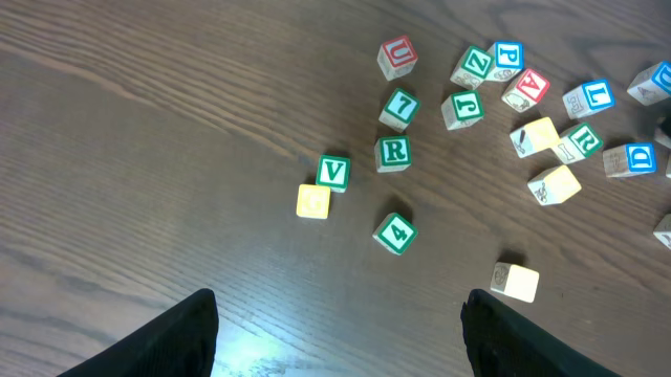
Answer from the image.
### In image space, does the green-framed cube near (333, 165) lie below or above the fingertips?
above

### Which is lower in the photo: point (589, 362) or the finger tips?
point (589, 362)

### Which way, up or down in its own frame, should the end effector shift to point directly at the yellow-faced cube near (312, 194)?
down

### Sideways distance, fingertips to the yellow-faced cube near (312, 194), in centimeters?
left: 2.4 cm

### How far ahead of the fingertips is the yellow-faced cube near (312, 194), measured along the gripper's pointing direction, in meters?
0.223 m

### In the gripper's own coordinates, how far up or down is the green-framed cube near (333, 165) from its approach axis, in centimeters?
down: 5.5 cm

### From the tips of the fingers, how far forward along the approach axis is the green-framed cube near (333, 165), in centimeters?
23.9 cm

